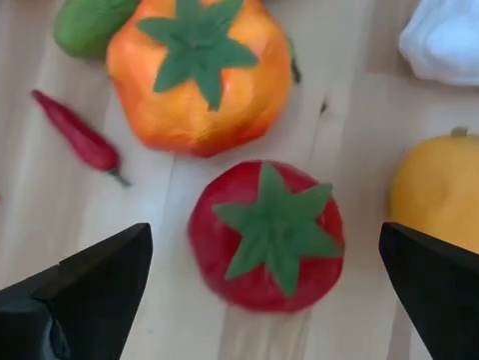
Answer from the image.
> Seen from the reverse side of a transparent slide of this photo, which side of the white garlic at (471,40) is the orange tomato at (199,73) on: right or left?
Right
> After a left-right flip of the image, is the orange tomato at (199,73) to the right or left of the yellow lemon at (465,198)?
Right
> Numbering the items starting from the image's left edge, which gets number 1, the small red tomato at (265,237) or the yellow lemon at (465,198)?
The small red tomato
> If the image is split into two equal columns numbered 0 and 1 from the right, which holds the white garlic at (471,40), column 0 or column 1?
Column 0
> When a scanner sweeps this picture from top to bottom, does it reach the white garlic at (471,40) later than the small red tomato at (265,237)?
No
